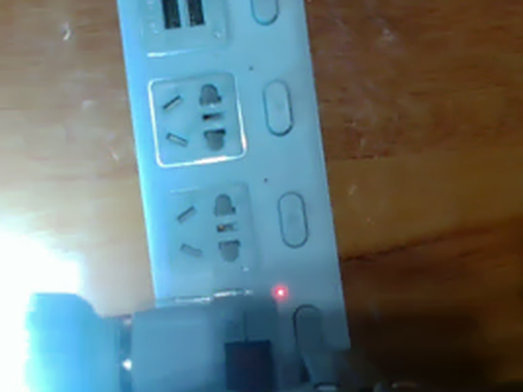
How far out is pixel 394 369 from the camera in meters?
0.363

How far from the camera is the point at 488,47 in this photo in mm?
366

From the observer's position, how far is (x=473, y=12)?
0.366 meters

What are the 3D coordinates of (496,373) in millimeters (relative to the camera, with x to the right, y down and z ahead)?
(93, 70, 366)

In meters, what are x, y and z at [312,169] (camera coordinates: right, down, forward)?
(0.019, -0.010, 0.330)

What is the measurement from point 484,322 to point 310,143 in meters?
0.105

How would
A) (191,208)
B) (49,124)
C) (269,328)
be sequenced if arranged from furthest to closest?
(49,124) → (191,208) → (269,328)

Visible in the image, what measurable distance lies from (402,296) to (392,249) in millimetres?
19

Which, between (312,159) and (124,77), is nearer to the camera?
(312,159)

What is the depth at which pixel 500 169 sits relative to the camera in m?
0.366

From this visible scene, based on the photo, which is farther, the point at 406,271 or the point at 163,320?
the point at 406,271

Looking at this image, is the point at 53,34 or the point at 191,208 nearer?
the point at 191,208

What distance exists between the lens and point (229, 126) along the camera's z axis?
32.8 centimetres

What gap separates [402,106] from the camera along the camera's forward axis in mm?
365

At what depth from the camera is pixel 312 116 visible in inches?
13.01

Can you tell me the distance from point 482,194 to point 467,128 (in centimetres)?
2.7

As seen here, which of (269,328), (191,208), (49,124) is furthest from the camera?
(49,124)

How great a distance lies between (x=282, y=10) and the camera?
1.083 ft

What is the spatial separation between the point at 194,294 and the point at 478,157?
0.423 ft

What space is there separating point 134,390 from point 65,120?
0.428ft

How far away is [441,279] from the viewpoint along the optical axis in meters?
0.365

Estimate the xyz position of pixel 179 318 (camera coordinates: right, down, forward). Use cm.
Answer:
(-2.5, 3.8, 27.2)

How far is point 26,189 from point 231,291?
0.098m
